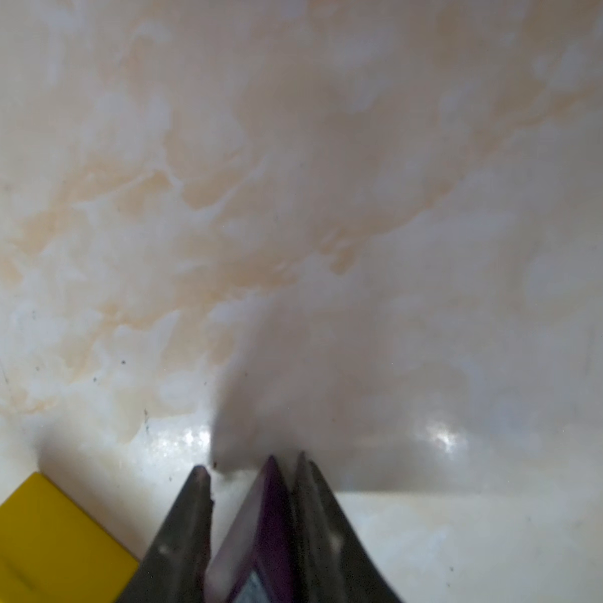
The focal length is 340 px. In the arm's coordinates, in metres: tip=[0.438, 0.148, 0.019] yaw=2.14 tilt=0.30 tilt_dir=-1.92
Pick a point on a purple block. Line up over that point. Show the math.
Purple block: pixel (258, 533)
Where the gripper would land: (256, 484)
Gap right in the image ≈ 0.003 m
Gap up in the image ≈ 0.001 m
Image right, in the arm's axes = (cos(yaw), sin(yaw)) = (cos(2.14), sin(2.14)) = (-0.539, 0.842)
Image up, in the arm's axes = (-sin(yaw), cos(yaw)) = (-0.842, -0.539)
Move = gap right × image right + gap up × image up = 0.003 × (-0.539, 0.842) + 0.001 × (-0.842, -0.539) = (-0.002, 0.002) m
Target = tip + move = (0.438, 0.148) + (-0.002, 0.002) = (0.436, 0.150) m
Length of the move = √((-0.002)² + 0.002²) = 0.003 m
Lined up already (within 0.02 m)? 0.003 < 0.02, so yes
